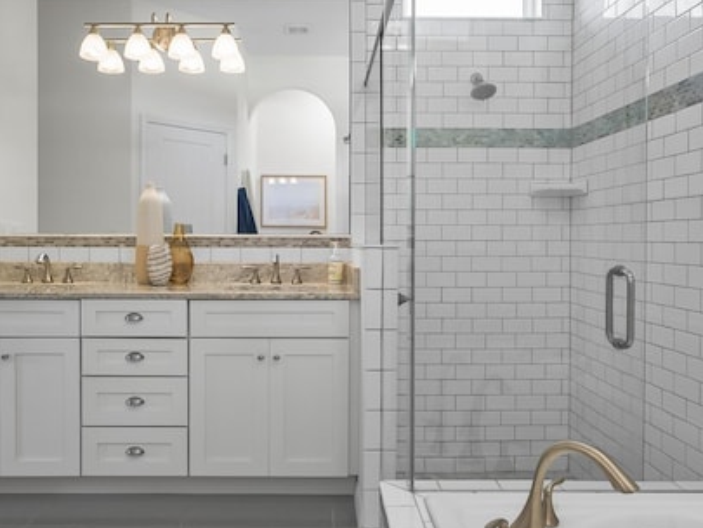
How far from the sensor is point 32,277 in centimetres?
304

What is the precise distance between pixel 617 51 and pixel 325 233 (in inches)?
64.3

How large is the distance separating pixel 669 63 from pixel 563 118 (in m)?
0.31

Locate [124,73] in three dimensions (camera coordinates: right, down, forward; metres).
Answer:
(-1.10, -0.92, 3.08)

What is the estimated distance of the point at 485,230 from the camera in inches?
71.1

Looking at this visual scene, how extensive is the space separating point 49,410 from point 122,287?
613mm

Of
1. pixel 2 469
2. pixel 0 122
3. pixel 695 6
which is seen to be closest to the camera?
pixel 695 6

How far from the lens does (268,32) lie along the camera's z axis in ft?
10.1

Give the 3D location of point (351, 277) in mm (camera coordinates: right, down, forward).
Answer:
(-3, 57, 2872)

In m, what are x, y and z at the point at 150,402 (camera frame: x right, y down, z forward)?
(-0.82, 0.56, 2.61)

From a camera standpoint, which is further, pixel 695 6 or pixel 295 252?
pixel 295 252

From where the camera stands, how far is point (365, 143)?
10.1 feet

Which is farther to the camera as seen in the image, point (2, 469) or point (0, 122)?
point (0, 122)

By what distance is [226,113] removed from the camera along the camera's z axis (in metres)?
3.10

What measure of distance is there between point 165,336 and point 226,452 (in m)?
0.53

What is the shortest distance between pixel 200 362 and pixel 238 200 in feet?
2.83

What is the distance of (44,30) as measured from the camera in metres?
3.05

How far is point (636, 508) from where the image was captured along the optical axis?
1.47 m

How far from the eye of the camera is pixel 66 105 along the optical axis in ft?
10.1

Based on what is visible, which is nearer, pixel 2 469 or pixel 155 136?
pixel 2 469

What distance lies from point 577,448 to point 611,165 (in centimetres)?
88

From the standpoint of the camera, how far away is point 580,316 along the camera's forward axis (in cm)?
180

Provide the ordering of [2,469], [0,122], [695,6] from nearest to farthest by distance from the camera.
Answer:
[695,6] < [2,469] < [0,122]
